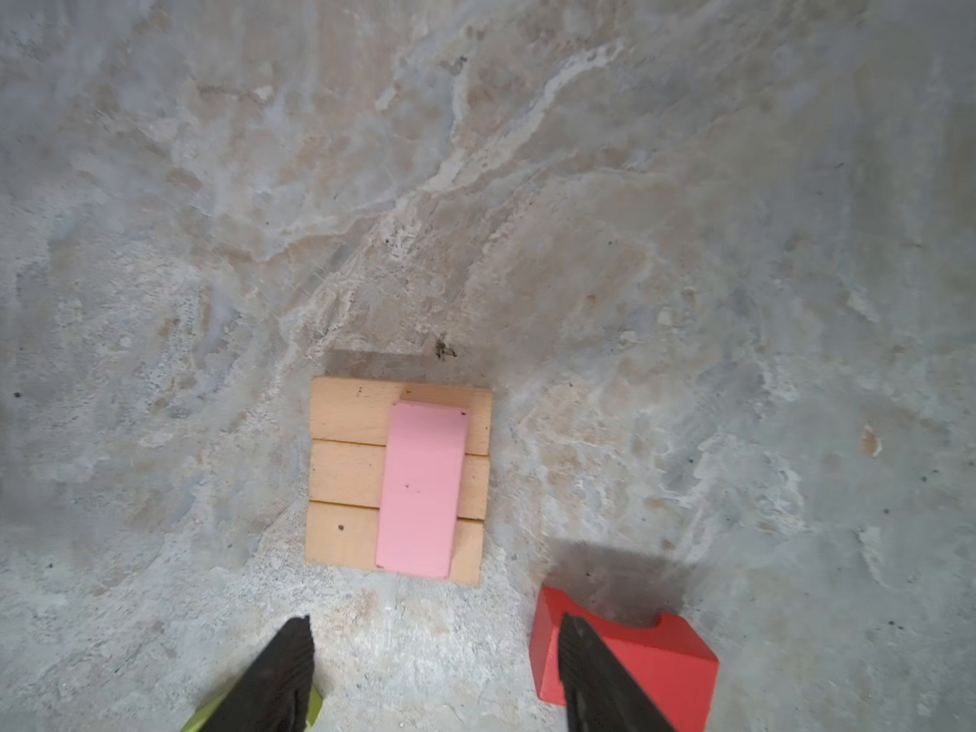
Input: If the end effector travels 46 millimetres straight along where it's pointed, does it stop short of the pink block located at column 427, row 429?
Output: yes
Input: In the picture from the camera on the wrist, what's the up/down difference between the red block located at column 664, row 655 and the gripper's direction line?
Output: 58 millimetres down
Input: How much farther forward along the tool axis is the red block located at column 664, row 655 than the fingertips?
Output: approximately 34 millimetres
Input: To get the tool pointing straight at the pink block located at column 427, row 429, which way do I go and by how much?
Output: 1 millimetre left, 9 millimetres up
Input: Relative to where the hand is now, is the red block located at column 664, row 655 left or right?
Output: right
